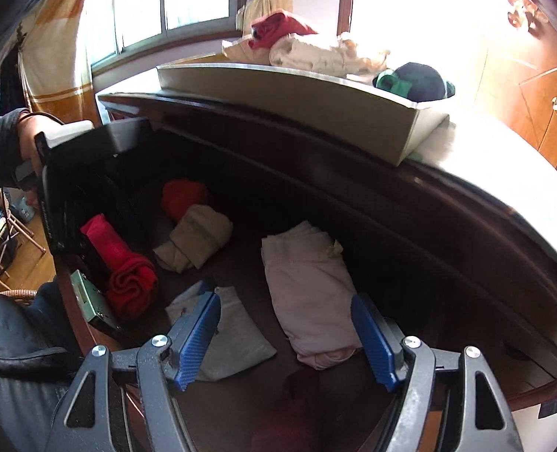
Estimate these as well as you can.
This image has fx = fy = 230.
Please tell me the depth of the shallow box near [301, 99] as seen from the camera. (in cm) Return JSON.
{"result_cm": 11}
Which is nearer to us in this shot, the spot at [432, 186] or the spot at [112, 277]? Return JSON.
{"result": "spot at [432, 186]"}
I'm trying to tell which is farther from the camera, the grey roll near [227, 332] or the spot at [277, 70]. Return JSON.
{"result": "grey roll near [227, 332]"}
